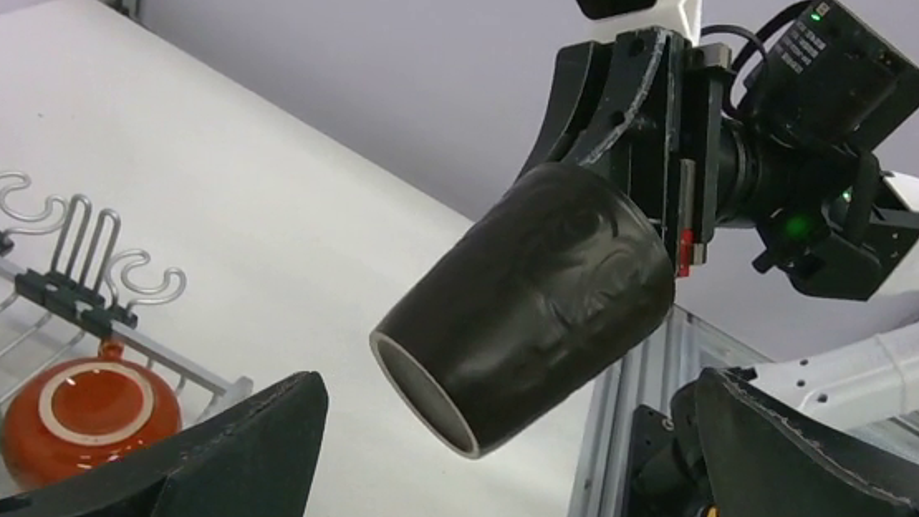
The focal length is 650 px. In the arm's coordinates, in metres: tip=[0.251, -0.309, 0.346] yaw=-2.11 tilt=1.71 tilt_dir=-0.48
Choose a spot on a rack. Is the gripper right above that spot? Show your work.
Rack: pixel (10, 340)
Going straight down, the gripper lands: below the picture
Gap right in the picture ~ -0.231 m
Gap up in the picture ~ 0.205 m
Picture right, in the arm's axes = (cos(yaw), sin(yaw)) = (cos(-2.11), sin(-2.11)) = (-0.513, -0.858)
Picture up, in the arm's axes = (-sin(yaw), cos(yaw)) = (0.858, -0.513)
Move = gap right * picture right + gap up * picture up = -0.231 * (-0.513, -0.858) + 0.205 * (0.858, -0.513) = (0.294, 0.093) m
New position = tip + move = (0.251, -0.309) + (0.294, 0.093) = (0.545, -0.216) m
Distance to move = sqrt(0.294**2 + 0.093**2) = 0.308 m
Lined up (within 0.02 m)? 0.308 >= 0.02, so no
